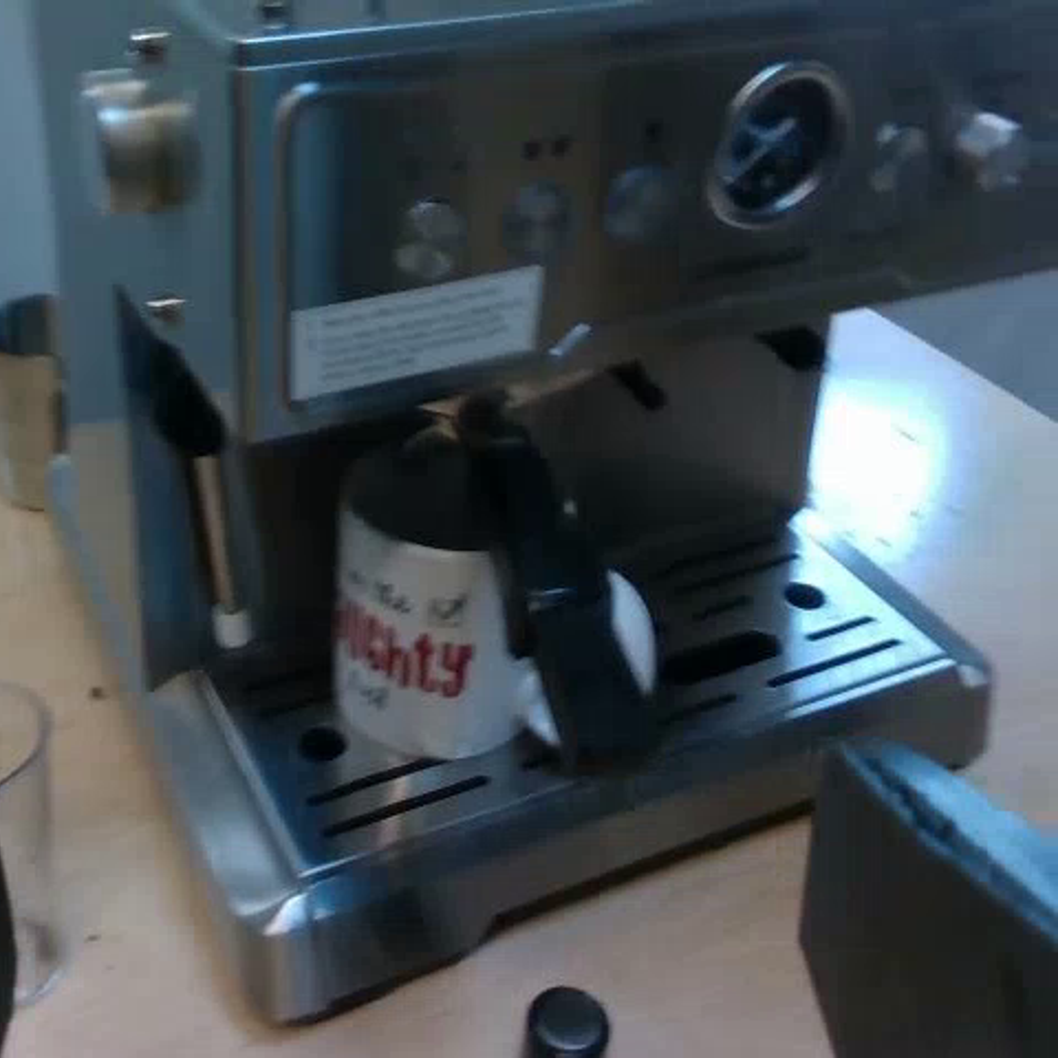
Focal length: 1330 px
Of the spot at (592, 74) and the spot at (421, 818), the spot at (592, 74) is higher.
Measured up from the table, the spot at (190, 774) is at 1.9 inches.
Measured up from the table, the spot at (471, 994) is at 0.0 inches.
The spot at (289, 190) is 11.3 inches above the table.
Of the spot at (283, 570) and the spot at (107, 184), the spot at (107, 184) is higher.
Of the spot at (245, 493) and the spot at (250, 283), the spot at (245, 493) is lower.
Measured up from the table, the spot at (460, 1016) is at 0.0 inches.
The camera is 15.9 inches above the table.
